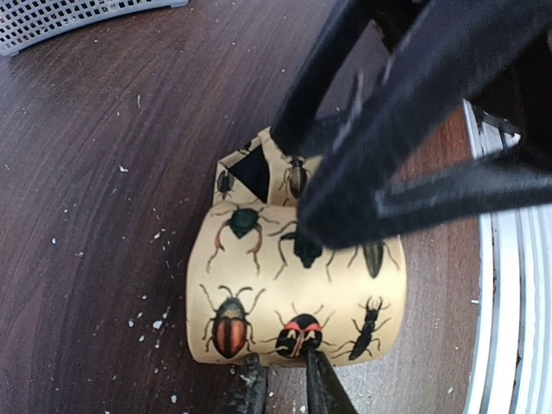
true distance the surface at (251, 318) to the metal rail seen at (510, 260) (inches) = 7.7
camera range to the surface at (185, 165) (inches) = 6.9
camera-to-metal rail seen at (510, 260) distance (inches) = 6.6
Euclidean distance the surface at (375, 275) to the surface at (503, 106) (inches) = 2.8
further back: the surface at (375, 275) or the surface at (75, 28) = surface at (75, 28)
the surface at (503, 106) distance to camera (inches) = 2.8
